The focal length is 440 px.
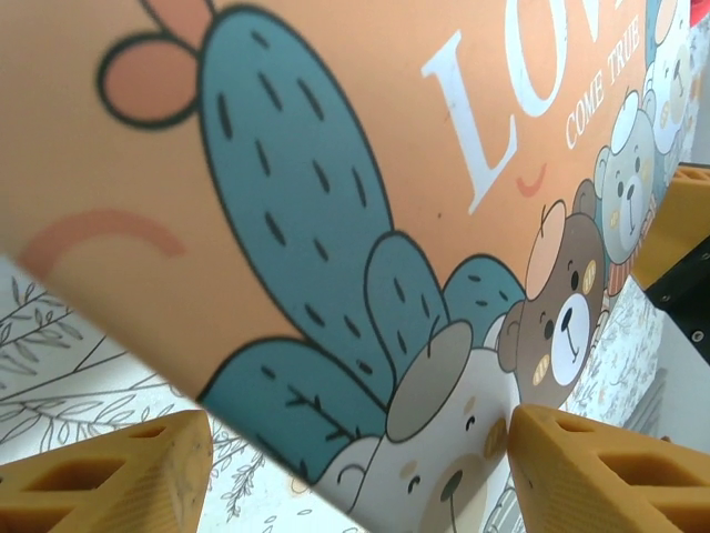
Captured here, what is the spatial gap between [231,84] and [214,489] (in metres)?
0.126

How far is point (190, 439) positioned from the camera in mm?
84

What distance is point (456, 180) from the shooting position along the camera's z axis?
0.213 ft

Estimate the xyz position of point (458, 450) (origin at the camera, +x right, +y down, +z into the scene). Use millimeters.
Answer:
(20, 34, 81)

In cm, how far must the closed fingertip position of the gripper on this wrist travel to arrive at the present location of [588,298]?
6.8

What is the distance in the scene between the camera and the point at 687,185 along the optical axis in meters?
0.174

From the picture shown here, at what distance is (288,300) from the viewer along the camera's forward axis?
50mm

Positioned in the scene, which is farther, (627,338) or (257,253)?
(627,338)

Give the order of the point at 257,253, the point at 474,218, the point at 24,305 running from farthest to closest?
the point at 24,305
the point at 474,218
the point at 257,253

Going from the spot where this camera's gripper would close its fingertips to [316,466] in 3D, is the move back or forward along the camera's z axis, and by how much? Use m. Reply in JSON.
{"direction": "back", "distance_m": 0.037}

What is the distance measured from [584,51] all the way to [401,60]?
0.054 m

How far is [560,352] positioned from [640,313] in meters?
0.450

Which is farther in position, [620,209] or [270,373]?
[620,209]

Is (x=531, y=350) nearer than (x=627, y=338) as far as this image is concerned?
Yes

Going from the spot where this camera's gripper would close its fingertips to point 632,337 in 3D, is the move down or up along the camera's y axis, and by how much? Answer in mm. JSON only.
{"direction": "down", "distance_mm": 40}

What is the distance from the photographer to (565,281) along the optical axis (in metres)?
0.100

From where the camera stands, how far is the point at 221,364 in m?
0.046

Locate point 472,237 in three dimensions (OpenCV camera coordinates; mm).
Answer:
(20, -5, 70)

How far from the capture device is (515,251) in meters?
0.081

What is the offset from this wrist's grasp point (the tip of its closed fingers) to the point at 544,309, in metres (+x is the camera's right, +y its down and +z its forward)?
(0.040, -0.026, 0.001)

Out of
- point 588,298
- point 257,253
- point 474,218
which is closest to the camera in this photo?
point 257,253

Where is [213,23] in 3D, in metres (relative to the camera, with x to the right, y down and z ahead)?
(-0.012, -0.022, 0.039)

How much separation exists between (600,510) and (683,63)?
141 millimetres

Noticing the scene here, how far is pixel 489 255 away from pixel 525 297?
18 mm

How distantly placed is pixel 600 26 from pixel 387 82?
65 millimetres

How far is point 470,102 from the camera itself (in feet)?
0.210

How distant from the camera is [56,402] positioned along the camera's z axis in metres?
0.097
